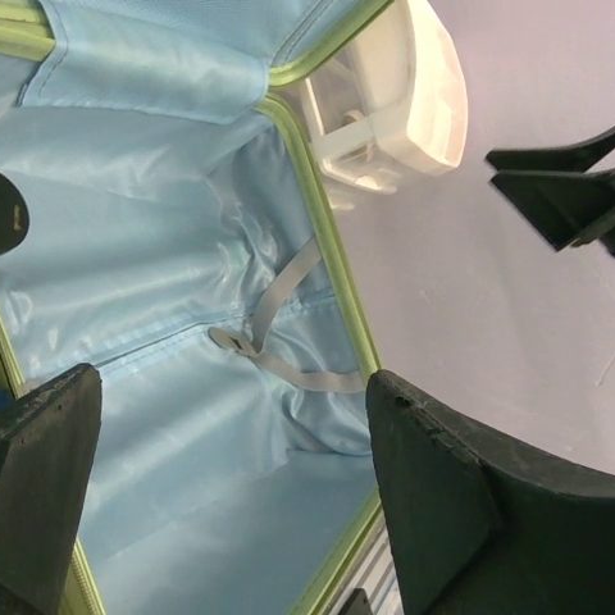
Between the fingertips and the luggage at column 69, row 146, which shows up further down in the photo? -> the fingertips
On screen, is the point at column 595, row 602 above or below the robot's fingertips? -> below
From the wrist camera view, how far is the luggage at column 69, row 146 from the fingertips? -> 14.1in
